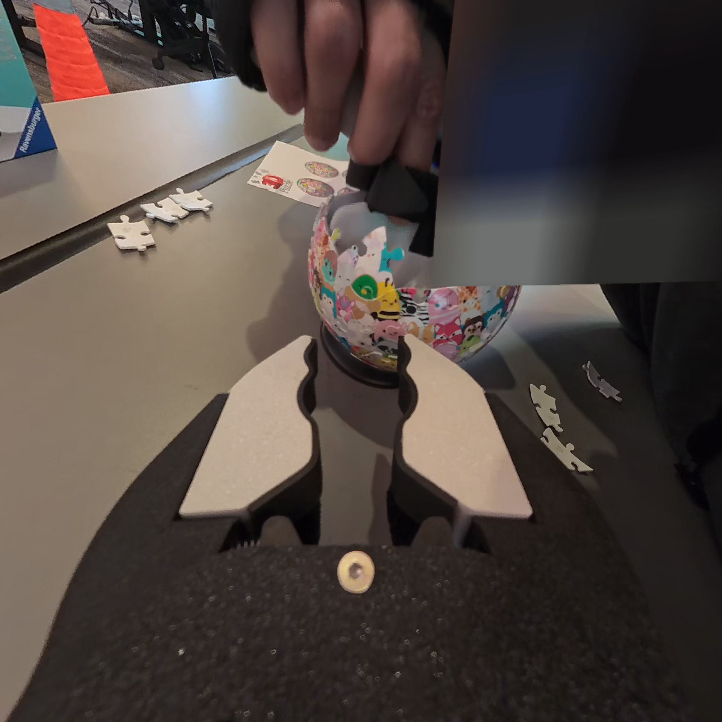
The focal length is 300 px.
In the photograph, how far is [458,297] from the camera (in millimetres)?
149

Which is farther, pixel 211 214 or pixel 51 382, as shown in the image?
pixel 211 214

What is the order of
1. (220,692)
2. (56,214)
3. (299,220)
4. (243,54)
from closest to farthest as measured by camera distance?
(220,692) → (243,54) → (56,214) → (299,220)

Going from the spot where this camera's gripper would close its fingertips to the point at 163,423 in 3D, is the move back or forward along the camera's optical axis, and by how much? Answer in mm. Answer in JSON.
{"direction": "forward", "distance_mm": 18}

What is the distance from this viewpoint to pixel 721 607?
19.8 cm

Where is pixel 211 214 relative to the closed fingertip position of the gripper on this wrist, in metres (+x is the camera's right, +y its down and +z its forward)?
(-0.137, -0.127, 0.138)

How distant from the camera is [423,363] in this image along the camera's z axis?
0.107 m

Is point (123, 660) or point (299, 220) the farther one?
point (299, 220)

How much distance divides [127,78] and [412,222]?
9.480ft

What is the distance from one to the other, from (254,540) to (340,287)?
118 millimetres

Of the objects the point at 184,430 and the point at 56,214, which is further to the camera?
the point at 56,214

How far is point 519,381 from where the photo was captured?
27.3cm

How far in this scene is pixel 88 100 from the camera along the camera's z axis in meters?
0.332

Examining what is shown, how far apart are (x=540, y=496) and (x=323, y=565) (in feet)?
0.153

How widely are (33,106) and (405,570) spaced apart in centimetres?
40.6

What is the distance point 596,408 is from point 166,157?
494 millimetres

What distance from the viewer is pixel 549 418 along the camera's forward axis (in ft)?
0.830

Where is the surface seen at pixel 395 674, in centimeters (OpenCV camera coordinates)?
(0.5, 4.1, 3.9)

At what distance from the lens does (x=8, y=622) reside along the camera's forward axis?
0.107 metres

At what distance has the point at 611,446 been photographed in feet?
0.850

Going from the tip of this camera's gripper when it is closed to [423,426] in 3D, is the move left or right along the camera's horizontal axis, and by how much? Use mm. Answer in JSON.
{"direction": "right", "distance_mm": 18}

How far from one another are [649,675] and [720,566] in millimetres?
300

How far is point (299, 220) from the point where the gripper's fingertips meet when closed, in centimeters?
23.6

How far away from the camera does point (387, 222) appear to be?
15.0 centimetres

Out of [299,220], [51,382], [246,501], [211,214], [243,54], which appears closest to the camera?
[246,501]

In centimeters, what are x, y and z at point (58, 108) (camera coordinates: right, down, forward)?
(-30.6, -25.4, 30.6)

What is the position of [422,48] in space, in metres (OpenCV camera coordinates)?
(0.023, -0.116, 0.113)
